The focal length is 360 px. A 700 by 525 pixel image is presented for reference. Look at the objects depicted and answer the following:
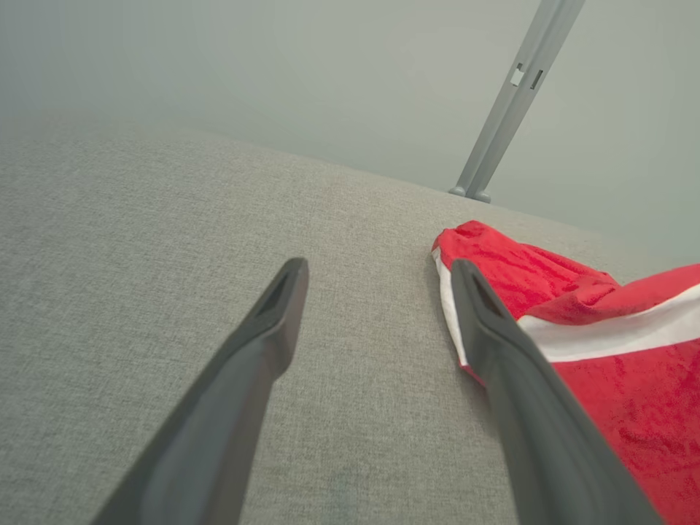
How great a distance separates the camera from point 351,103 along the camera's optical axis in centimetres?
65.6

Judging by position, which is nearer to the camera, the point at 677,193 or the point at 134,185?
the point at 134,185

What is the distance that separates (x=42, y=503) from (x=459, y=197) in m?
0.43

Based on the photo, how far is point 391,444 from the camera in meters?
0.19

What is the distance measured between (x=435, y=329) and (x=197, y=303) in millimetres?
156

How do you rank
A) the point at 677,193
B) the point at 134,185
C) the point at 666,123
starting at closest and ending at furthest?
the point at 134,185 → the point at 666,123 → the point at 677,193

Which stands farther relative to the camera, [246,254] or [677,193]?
[677,193]

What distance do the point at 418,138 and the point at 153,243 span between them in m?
0.57

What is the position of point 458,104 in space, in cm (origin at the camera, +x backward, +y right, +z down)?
(-64.9, 20.4, -29.9)

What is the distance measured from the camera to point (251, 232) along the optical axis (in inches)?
10.98

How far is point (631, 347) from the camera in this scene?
0.634ft

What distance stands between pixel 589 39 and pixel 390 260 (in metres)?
0.61

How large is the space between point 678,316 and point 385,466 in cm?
18.7

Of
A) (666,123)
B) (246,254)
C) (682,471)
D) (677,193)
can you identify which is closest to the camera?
(682,471)

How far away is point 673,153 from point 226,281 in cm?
92.5

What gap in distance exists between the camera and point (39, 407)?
165mm

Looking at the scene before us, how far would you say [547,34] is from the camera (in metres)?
0.57

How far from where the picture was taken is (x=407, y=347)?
230 mm

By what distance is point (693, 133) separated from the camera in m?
0.66

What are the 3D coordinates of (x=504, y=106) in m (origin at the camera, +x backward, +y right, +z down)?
(-0.652, 0.296, -0.298)

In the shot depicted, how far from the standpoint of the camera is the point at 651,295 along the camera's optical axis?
0.627 ft

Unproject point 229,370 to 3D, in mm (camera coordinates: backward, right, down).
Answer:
(-73, -24, 22)

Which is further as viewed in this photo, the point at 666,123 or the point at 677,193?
the point at 677,193
